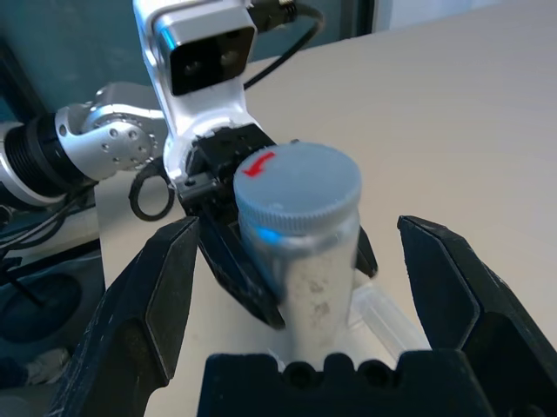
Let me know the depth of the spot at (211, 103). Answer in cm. 19.0 cm.
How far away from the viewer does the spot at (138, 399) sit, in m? 0.082 m.
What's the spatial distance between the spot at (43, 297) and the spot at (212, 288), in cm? 88.8 cm.
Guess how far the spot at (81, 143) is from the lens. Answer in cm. 22.1 cm.
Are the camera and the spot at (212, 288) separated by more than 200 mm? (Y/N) Y.
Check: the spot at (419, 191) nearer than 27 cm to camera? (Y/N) N.
